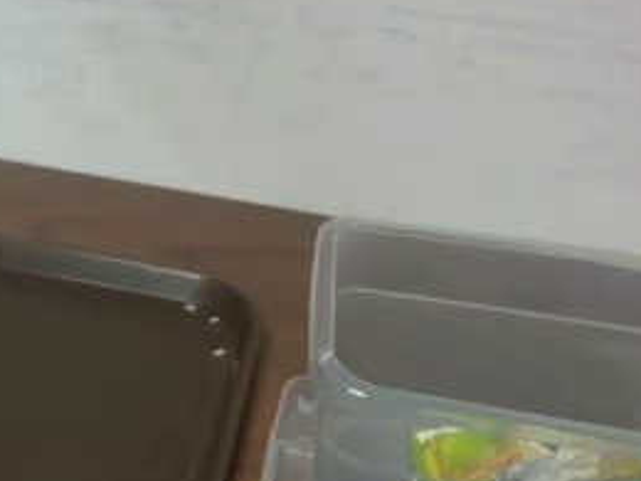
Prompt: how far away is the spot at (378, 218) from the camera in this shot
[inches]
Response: 24.1

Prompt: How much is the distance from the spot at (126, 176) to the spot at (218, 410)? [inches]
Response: 11.2

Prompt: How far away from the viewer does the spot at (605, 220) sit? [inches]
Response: 23.5

